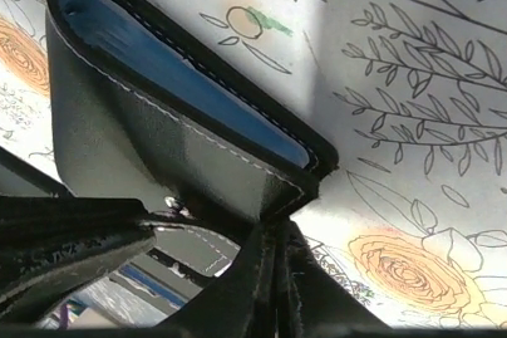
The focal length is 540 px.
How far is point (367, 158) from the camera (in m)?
0.12
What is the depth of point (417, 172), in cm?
11.7
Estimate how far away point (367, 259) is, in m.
0.16
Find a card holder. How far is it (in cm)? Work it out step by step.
Location: (170, 127)
Opposite edges: (47, 48), (268, 218)
Span in pixels = sqrt((268 - 47)^2 + (218 - 48)^2) = 279 px
True span ≈ 6.7 cm
Distance = focal length * true span / span in pixels = 540 * 6.7 / 279 = 13.0 cm
